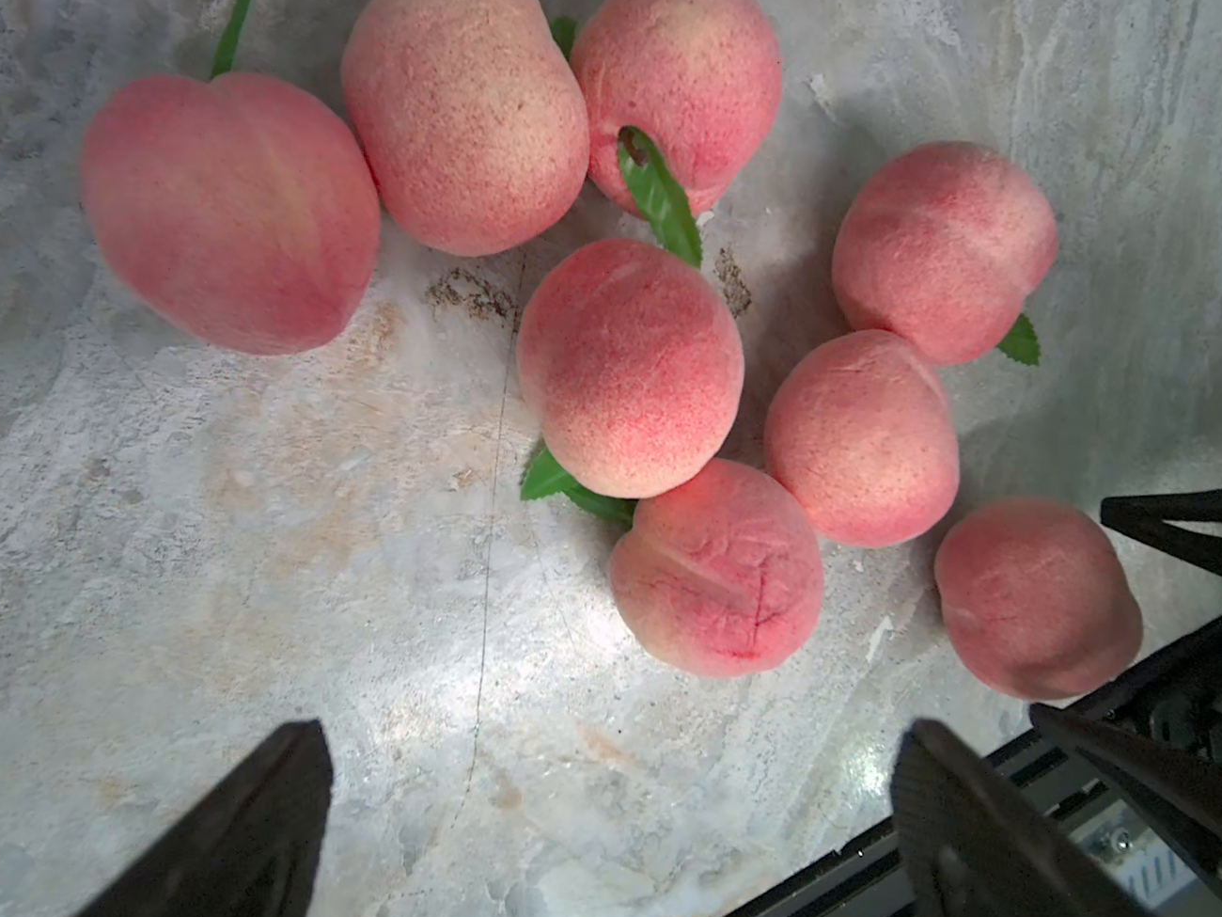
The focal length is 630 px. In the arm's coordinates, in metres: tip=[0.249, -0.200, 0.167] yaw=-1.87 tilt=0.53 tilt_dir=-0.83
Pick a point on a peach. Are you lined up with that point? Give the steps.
Peach: at (457, 77)
Going straight down, the gripper lands at: (486, 519)
Error right in the picture ≈ -0.016 m
Error up in the picture ≈ 0.132 m
Picture right, in the arm's axes = (cos(yaw), sin(yaw)) = (cos(-1.87), sin(-1.87)) = (-0.295, -0.956)
Picture up, in the arm's axes = (-sin(yaw), cos(yaw)) = (0.956, -0.295)
Move = error right × picture right + error up × picture up = -0.016 × (-0.295, -0.956) + 0.132 × (0.956, -0.295) = (0.131, -0.024) m
Target = tip + move = (0.249, -0.200) + (0.131, -0.024) = (0.380, -0.224) m
Distance to move = √(0.131² + (-0.024)²) = 0.133 m
Lined up (within 0.02 m)? 0.133 ≥ 0.02, so no
